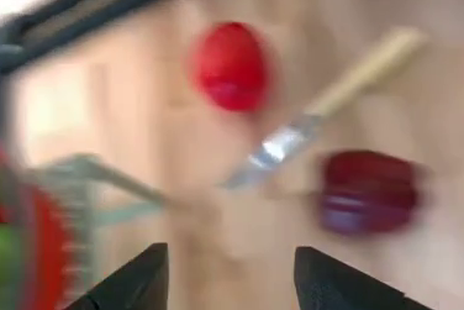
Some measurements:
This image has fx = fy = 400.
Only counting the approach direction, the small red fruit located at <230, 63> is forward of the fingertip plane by 26.5 cm.
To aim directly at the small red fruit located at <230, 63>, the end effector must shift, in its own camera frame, up.
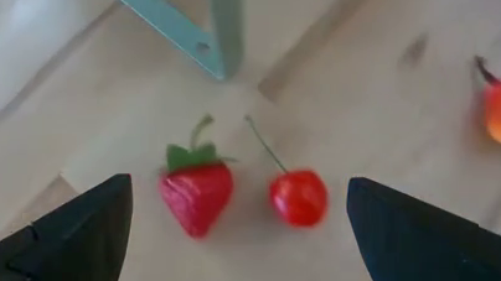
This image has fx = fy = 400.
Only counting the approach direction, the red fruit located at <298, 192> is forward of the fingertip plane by 4.9 cm.
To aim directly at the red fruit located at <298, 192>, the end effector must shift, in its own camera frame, down.
